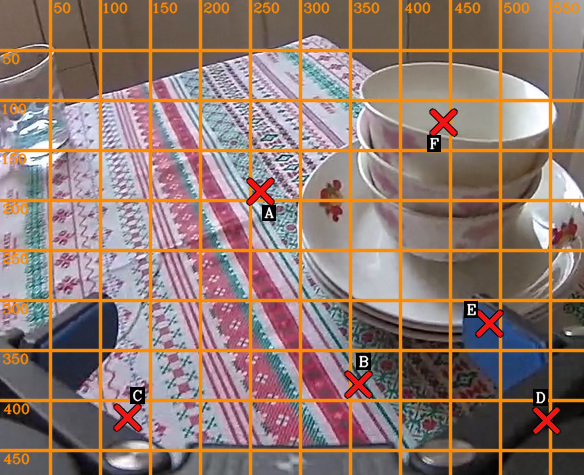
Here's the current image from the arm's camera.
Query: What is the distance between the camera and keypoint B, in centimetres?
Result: 27.8 cm
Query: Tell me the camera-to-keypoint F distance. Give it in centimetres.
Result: 31.2 cm
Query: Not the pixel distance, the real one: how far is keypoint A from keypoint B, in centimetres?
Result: 18.6 cm
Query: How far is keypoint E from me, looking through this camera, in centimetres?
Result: 12.8 cm
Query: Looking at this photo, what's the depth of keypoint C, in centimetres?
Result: 27.1 cm
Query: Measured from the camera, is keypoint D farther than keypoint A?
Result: no
